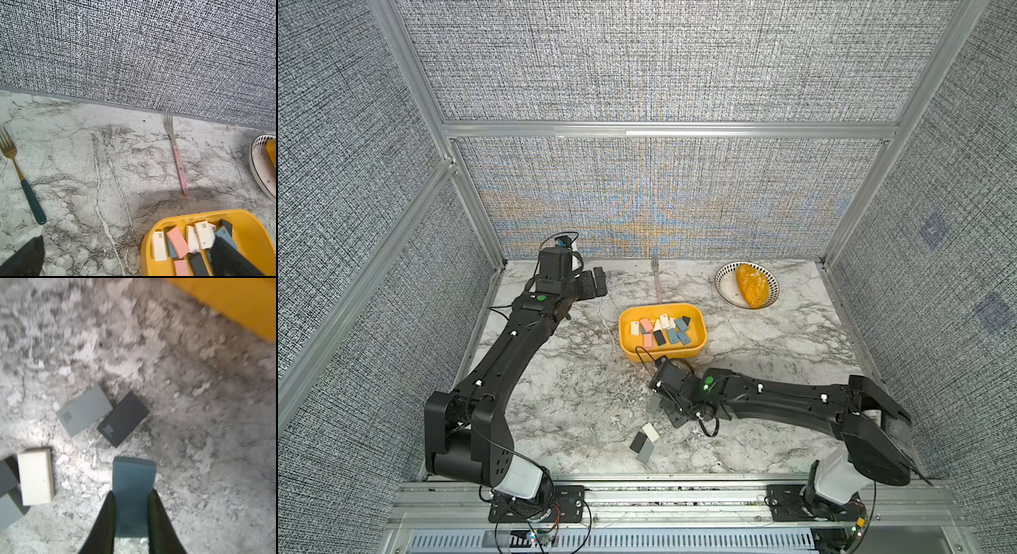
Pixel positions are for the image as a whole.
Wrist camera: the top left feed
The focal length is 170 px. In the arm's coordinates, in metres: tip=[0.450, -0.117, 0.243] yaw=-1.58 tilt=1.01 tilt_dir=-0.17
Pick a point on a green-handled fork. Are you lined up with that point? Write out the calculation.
Green-handled fork: at (21, 175)
Going straight down, the gripper lands at: (89, 250)
Error right in the image ≈ -0.133 m
Error up in the image ≈ 0.111 m
Image right, in the arm's axes = (cos(yaw), sin(yaw)) = (cos(-1.58), sin(-1.58)) = (-0.009, -1.000)
Image up, in the arm's axes = (-sin(yaw), cos(yaw)) = (1.000, -0.009)
Move = error right × image right + error up × image up = -0.133 × (-0.009, -1.000) + 0.111 × (1.000, -0.009) = (0.112, 0.132) m
New position = tip + move = (0.450, -0.117) + (0.112, 0.132) = (0.562, 0.015) m
Length of the move = √(0.112² + 0.132²) = 0.173 m
Lined up (within 0.02 m)? 0.173 ≥ 0.02, so no
